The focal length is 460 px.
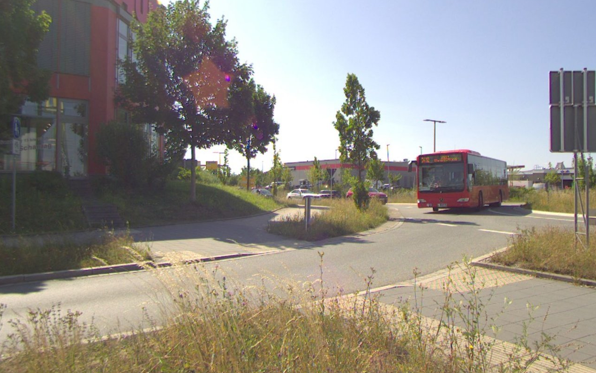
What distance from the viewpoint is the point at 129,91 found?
1670cm

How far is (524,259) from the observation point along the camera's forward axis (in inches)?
306

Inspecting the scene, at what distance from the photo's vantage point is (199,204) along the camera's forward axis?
18.4 meters

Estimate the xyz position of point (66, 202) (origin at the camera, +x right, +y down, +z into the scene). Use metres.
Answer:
(-7.80, 0.51, 15.28)

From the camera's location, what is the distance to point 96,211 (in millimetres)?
14962

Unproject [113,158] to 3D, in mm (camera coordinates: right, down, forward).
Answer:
(-8166, -1181, 20038)

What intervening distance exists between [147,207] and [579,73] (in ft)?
45.0

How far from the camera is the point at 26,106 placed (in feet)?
68.8

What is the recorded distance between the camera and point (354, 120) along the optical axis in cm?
2129

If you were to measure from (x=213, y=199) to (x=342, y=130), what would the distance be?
21.8 feet

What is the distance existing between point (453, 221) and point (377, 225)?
289cm

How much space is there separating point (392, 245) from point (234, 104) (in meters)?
9.78

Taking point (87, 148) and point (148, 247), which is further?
point (87, 148)

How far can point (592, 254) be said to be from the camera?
7390mm

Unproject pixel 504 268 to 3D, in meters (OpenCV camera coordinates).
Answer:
(3.38, 1.28, 7.69)

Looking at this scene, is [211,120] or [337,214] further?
[211,120]

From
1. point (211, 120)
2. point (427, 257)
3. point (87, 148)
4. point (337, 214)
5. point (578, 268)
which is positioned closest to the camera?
point (578, 268)

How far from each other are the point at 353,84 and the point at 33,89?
12666 mm

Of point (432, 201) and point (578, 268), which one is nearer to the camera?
point (578, 268)

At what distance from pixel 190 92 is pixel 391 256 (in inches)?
418

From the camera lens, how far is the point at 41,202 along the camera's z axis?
1506 centimetres

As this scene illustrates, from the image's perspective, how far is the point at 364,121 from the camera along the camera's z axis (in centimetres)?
2019

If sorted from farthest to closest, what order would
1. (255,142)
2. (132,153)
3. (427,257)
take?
(255,142) > (132,153) > (427,257)
